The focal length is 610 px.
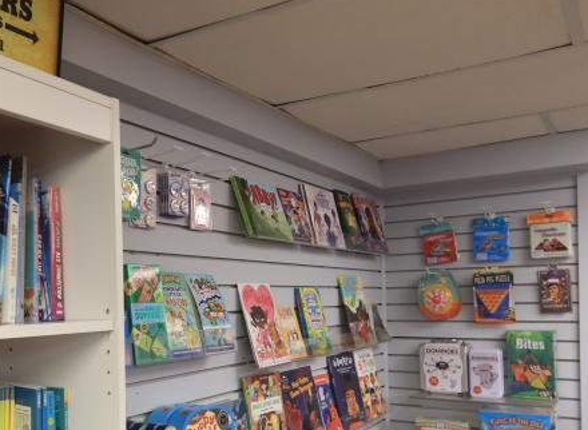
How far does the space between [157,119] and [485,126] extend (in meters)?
1.63

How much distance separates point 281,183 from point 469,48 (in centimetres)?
106

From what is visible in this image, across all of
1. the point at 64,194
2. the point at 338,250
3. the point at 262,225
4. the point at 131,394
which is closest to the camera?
the point at 64,194

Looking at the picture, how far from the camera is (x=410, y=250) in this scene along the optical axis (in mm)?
3797

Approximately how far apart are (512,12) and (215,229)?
1.20 metres

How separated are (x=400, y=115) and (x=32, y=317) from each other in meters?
1.94

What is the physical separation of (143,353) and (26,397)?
0.53 metres

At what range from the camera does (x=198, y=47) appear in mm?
1940

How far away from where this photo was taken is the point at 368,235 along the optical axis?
343cm

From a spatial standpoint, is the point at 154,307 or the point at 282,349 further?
the point at 282,349

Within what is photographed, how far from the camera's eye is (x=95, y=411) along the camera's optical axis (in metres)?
1.25

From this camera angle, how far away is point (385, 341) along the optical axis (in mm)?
3365

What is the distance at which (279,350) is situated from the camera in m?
2.46

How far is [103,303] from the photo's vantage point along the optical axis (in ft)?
4.18

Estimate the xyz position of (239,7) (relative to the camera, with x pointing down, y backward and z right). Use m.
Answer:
(-0.55, -1.70, -0.15)

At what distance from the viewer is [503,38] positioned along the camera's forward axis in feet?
6.54

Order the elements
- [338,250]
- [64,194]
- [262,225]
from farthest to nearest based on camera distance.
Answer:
[338,250]
[262,225]
[64,194]

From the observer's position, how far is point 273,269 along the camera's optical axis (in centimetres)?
265

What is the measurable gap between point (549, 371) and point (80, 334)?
2.67m

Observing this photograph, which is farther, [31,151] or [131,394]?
[131,394]

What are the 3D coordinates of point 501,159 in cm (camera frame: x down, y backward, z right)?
(-27, -334, 107)

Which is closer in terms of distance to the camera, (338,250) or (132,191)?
(132,191)

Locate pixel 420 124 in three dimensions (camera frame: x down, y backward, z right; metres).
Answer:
(-0.40, -2.93, 0.57)
